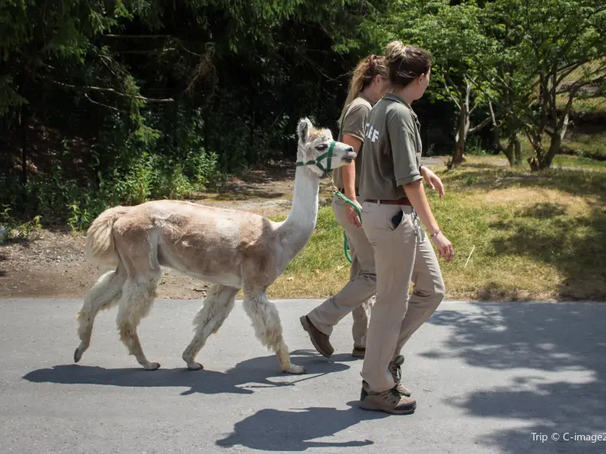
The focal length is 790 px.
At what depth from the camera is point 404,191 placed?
4901 mm

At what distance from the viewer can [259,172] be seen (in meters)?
19.0

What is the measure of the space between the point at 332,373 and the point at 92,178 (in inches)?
371

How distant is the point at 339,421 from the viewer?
5.04 meters

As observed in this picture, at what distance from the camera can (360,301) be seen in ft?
20.2

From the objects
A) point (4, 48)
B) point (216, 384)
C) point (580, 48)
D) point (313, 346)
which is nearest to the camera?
point (216, 384)

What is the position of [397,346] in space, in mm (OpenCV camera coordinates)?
(629, 796, 5276)

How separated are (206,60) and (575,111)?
10.2m

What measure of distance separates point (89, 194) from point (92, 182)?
1311 mm

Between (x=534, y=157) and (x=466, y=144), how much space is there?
784cm

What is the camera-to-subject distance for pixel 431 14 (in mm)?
15674

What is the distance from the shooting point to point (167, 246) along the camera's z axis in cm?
621

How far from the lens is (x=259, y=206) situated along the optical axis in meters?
14.0

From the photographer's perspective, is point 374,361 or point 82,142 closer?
point 374,361

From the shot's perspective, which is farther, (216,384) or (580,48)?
(580,48)

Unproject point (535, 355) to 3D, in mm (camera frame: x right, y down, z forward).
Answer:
(1876, 1034, 6374)

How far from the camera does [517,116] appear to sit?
15274 mm

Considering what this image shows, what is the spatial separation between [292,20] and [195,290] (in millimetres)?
12038

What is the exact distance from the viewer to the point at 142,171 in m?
14.1

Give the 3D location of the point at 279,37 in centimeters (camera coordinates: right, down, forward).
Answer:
(-58, -463, 1931)

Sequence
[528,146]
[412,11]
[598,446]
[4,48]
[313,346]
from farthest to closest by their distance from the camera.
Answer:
1. [528,146]
2. [412,11]
3. [4,48]
4. [313,346]
5. [598,446]

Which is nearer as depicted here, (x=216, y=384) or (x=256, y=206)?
(x=216, y=384)

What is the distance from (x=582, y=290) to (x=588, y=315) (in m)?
0.85
